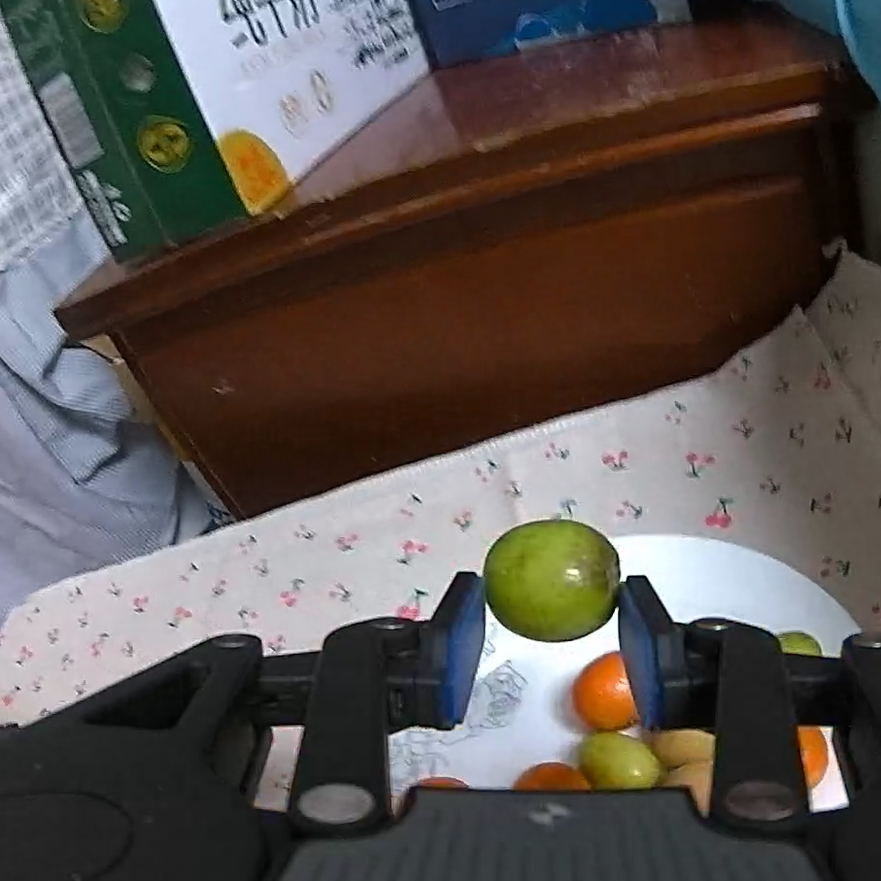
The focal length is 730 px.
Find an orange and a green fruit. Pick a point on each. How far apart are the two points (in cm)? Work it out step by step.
Orange: at (603, 699), depth ≈ 24.4 cm
Green fruit: at (555, 576), depth ≈ 14.0 cm
Gap across the image ≈ 7.1 cm
Depth gap = 24.4 − 14.0 = 10.4 cm
Straight-line distance = √(gap across the image² + depth gap²) = √(7.1² + 10.4²) = 12.6 cm
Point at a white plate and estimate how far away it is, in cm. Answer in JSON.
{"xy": [522, 721], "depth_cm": 27.3}
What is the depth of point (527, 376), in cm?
42.0
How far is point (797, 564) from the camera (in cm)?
29.6
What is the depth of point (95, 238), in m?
0.649
